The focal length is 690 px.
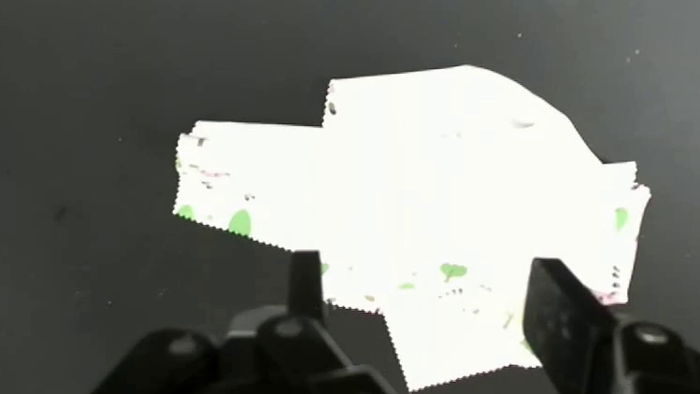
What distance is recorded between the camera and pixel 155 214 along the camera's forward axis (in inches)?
13.94

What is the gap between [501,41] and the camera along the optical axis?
0.324 m

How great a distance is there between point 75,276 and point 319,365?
0.292 metres

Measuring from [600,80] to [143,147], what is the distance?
22.3cm

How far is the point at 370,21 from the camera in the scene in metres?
0.327

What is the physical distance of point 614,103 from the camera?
32.7 cm

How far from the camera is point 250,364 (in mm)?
121

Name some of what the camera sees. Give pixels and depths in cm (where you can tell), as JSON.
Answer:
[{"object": "towel", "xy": [441, 184]}, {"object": "table", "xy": [95, 44], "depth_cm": 33.7}]

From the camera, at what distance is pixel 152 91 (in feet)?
1.116

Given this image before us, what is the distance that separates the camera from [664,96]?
0.325 m

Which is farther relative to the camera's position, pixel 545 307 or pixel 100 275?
pixel 100 275

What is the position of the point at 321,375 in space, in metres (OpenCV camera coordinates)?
(-0.005, 0.027, 0.104)

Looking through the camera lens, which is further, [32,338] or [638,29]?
[32,338]

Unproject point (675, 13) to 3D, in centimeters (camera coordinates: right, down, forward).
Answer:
(14.3, -8.1, 31.7)

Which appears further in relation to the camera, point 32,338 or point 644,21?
point 32,338

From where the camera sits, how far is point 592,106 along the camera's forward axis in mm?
328

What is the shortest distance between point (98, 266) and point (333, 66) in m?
0.165

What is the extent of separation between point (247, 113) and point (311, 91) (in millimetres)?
34
